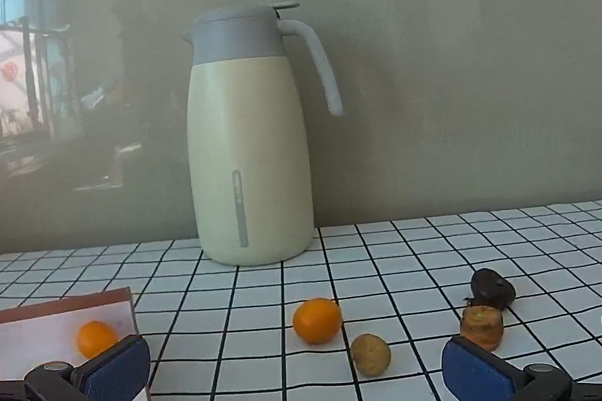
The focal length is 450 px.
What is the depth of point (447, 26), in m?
0.544
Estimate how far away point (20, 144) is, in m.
0.576
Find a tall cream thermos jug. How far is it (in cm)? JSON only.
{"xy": [244, 117], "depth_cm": 44.1}
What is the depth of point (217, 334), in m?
0.359
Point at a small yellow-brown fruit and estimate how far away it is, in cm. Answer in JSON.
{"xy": [369, 352], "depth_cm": 28.3}
